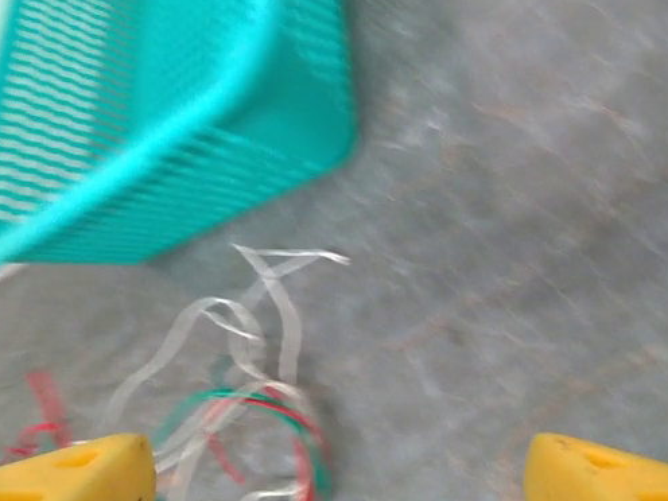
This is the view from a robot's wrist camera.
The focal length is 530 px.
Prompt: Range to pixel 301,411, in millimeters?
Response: 246 mm

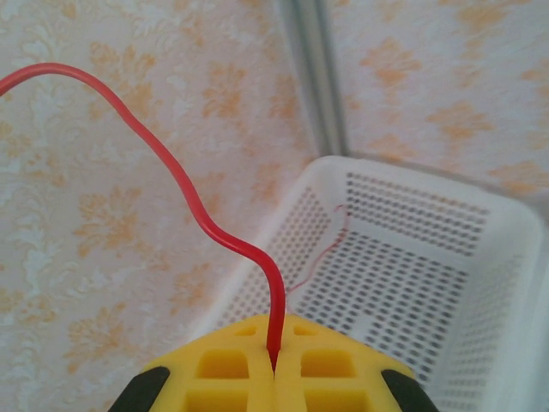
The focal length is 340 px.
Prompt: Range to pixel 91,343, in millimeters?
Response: 256 mm

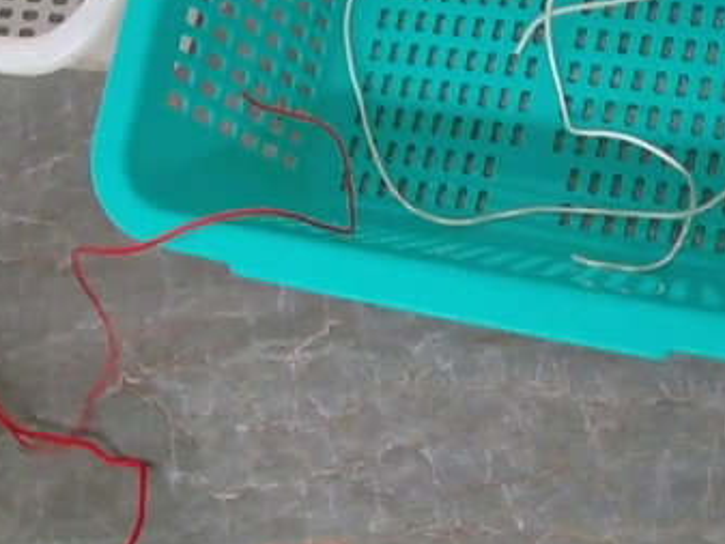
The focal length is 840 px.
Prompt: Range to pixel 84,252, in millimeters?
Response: 422 mm

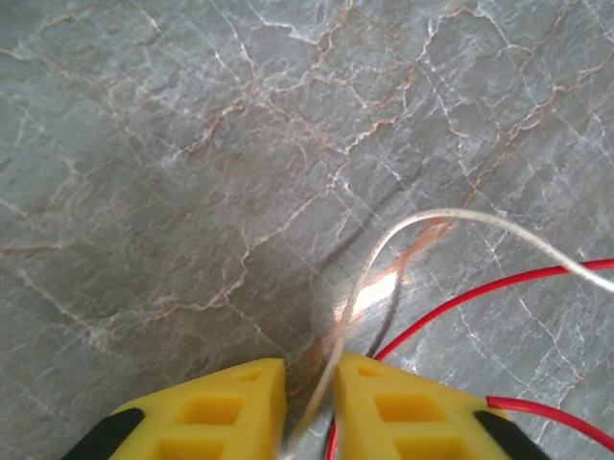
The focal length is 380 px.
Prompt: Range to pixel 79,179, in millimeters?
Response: 72 mm

